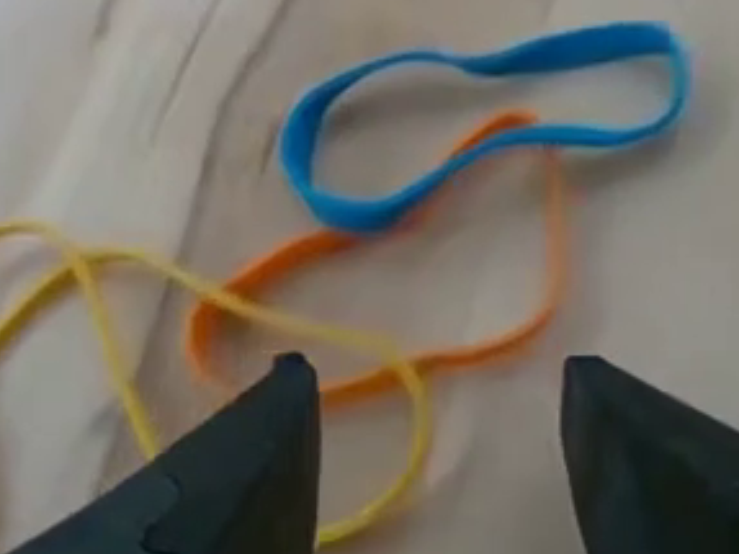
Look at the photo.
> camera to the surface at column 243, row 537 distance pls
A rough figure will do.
7 cm
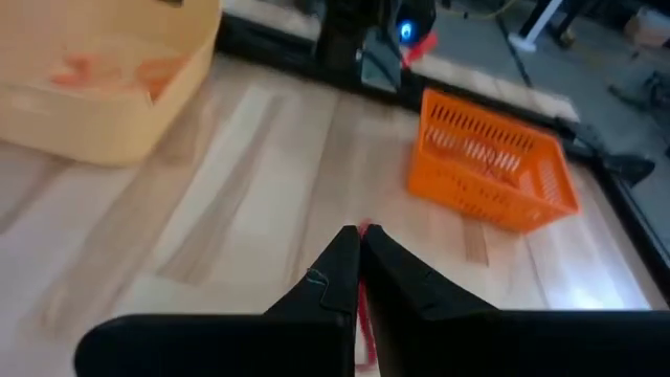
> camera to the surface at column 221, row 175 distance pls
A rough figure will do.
29 cm
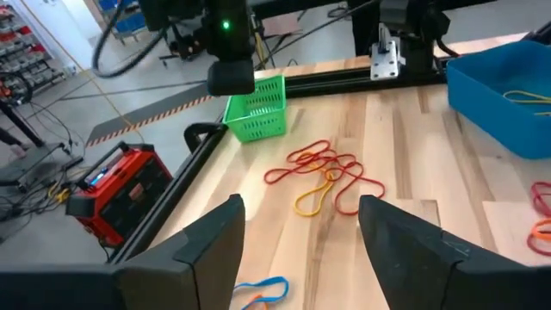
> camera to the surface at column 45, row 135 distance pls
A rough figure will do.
305 cm
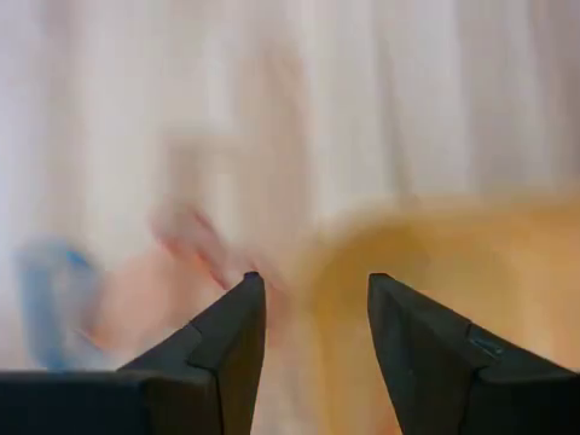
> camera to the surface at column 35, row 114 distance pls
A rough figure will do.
23 cm
